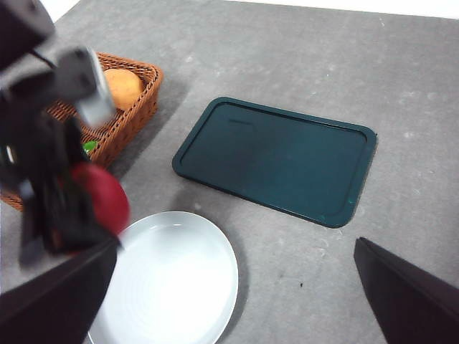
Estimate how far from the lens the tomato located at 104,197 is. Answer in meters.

0.273 m.

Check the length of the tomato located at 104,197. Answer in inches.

2.6 in.

